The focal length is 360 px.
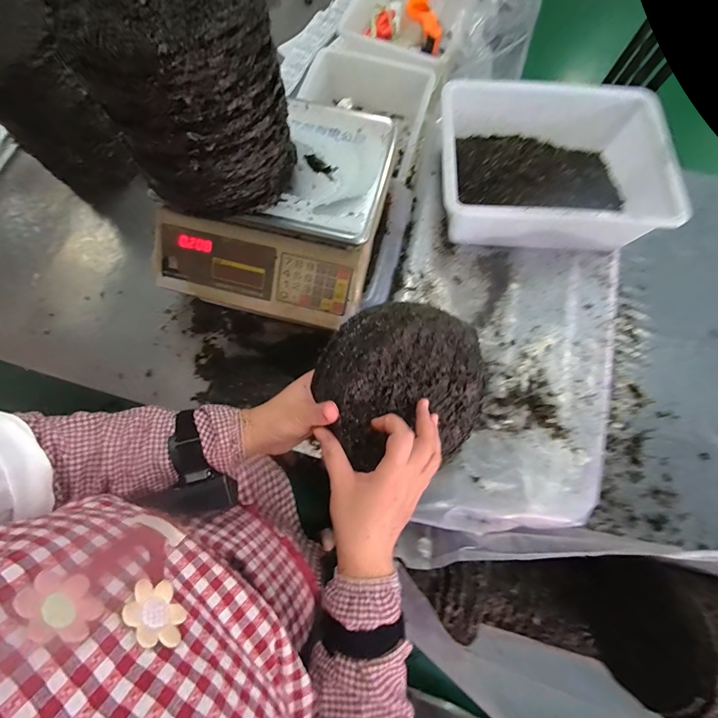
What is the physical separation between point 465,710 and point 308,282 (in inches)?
49.84

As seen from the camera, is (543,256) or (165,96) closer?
(165,96)

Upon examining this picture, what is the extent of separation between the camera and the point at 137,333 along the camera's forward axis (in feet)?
2.440

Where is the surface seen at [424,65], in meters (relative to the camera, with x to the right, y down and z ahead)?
(0.155, -0.694, 0.863)

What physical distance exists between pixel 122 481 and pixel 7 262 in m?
0.784

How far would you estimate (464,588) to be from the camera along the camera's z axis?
0.507 meters

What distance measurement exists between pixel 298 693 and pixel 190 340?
24.52 inches

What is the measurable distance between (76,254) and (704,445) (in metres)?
1.304

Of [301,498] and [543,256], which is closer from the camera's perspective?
[543,256]

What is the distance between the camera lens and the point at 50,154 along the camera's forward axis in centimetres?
74.0

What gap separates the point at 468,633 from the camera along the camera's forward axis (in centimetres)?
51.1

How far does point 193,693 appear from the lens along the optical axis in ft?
0.661

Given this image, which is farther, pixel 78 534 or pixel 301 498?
pixel 301 498

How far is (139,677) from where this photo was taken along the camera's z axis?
0.193 meters

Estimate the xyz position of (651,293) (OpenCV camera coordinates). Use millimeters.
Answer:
(577, -129, 718)

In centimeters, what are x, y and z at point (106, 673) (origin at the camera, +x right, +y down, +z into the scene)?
(-12.9, 16.0, 18.6)

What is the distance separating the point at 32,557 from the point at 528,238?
700 millimetres

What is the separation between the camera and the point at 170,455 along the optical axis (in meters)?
0.359

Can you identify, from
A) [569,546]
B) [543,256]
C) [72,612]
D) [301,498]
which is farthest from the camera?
[301,498]

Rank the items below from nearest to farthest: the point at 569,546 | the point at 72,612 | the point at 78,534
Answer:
the point at 72,612 → the point at 78,534 → the point at 569,546

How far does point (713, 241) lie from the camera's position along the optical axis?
2.478 ft

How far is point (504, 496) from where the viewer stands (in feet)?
1.708

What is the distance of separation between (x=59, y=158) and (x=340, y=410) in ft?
2.819
